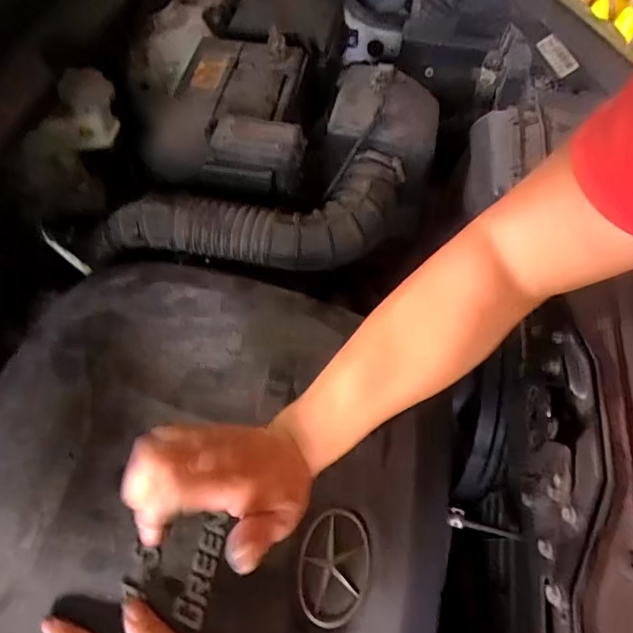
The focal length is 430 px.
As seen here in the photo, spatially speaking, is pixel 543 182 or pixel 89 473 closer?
pixel 543 182

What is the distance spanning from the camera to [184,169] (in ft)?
1.931

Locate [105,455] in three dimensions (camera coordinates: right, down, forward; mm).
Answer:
(-195, 128, 396)

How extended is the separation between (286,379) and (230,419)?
2.62 inches

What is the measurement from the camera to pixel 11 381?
43.9 cm

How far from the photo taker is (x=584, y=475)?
0.337 metres

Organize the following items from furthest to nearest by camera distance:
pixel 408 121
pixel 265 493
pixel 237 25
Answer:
pixel 237 25, pixel 408 121, pixel 265 493

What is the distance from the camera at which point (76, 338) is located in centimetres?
45.5

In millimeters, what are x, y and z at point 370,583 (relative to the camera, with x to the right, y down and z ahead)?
(48, 235, 377)

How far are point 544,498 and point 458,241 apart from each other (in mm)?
240

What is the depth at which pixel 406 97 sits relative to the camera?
1.899 feet

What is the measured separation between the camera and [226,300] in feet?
1.539

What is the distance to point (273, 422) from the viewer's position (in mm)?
352

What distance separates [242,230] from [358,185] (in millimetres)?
159

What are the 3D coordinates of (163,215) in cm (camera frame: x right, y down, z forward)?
(-18.8, -12.5, 52.7)

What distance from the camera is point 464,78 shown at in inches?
29.92

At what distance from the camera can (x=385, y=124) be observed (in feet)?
1.823

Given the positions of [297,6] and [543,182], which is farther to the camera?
[297,6]

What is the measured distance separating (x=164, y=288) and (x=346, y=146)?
0.301 meters

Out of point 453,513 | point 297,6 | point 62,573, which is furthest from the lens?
point 297,6

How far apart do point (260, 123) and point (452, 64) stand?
42.3cm

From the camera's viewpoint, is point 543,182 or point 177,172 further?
point 177,172

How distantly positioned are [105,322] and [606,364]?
496mm
